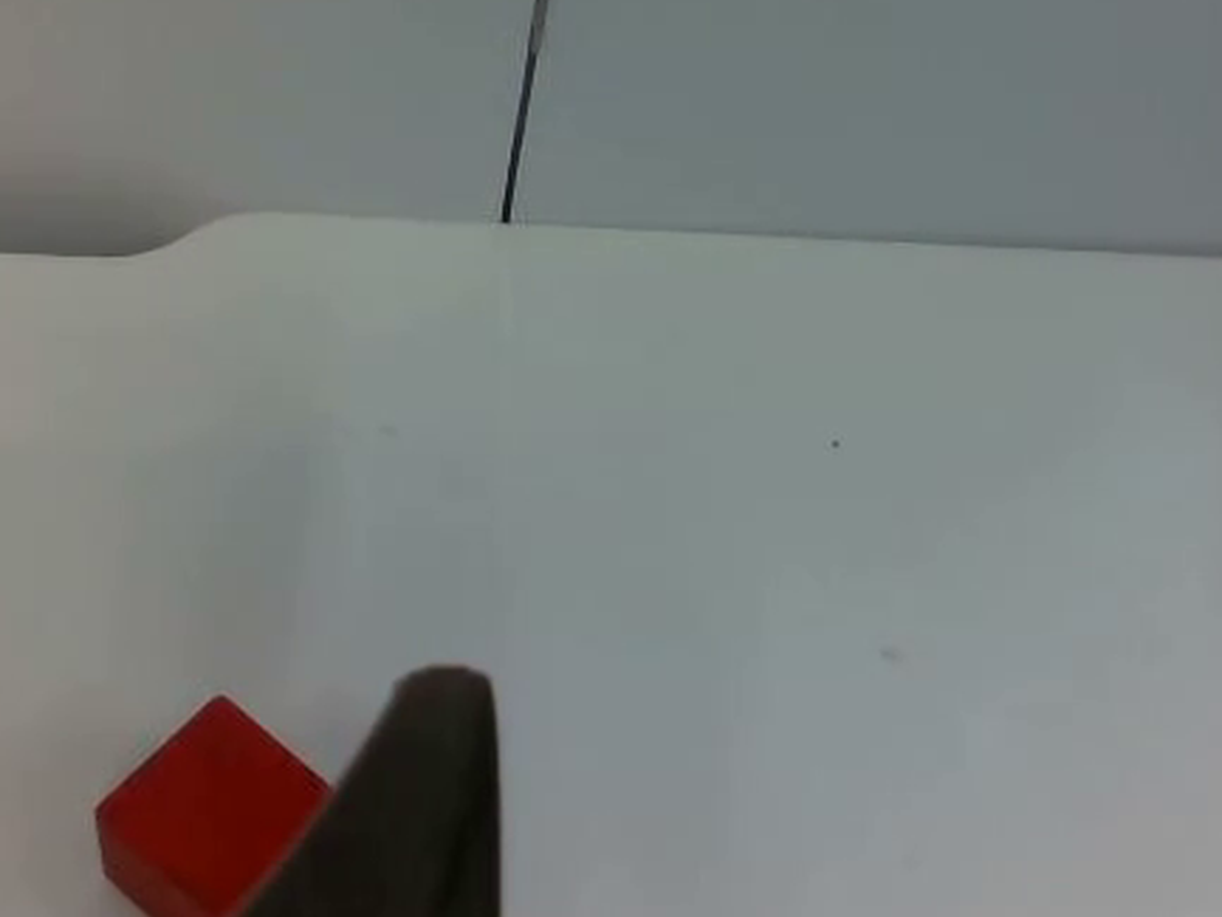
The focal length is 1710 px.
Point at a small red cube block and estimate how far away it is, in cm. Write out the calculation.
Position in the image: (210, 816)
Opposite edges: (132, 902), (277, 743)
Size in the image = √((277 - 132)² + (902 - 743)²) = 215 px
True size ≈ 6.3 cm
Depth = focal length × true size / size in the image = 1710 × 6.3 / 215 = 50.1 cm
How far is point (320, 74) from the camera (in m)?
0.662
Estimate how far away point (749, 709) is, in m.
0.596
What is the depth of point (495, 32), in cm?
65.0
